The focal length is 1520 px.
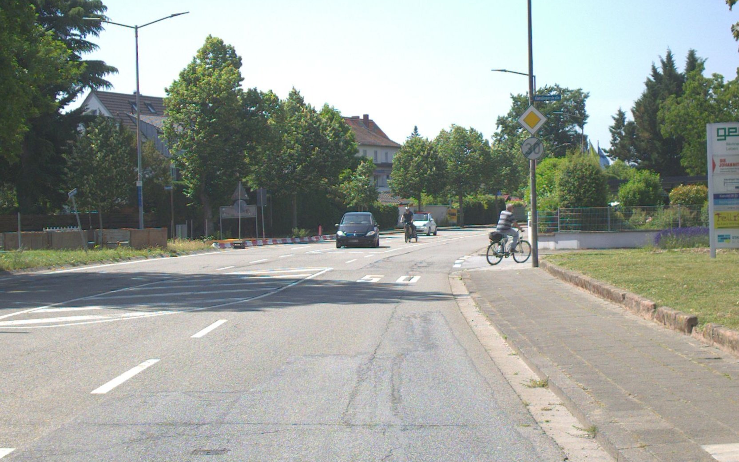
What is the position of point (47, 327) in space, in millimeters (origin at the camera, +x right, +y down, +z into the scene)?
(-4160, 1238, 19616)

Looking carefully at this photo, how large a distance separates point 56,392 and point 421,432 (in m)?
3.75

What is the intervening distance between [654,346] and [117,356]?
221 inches

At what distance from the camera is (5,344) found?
1723cm

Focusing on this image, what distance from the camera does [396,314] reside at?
76.3ft

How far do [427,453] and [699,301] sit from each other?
33.8 ft

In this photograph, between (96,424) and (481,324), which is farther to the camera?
(481,324)

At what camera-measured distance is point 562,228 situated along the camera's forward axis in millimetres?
57706

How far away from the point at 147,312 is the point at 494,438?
43.4ft

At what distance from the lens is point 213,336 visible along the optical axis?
1875 cm

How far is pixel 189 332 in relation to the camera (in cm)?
1950

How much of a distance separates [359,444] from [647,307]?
1077cm

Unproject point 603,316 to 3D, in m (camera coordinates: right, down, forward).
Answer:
(3.13, 1.14, 20.36)

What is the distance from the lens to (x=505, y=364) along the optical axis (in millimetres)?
15492

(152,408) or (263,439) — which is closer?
(263,439)

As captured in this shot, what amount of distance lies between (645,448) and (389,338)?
951 centimetres

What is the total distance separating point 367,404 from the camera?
11837 mm

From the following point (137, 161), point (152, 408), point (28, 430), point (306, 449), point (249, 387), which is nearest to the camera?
point (306, 449)

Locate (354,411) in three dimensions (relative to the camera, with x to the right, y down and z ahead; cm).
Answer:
(-11, 135, 1149)

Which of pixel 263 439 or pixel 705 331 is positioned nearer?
pixel 263 439

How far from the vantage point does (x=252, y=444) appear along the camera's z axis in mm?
9880

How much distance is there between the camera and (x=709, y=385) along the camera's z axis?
1230cm

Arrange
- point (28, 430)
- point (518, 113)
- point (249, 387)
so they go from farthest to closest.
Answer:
1. point (518, 113)
2. point (249, 387)
3. point (28, 430)
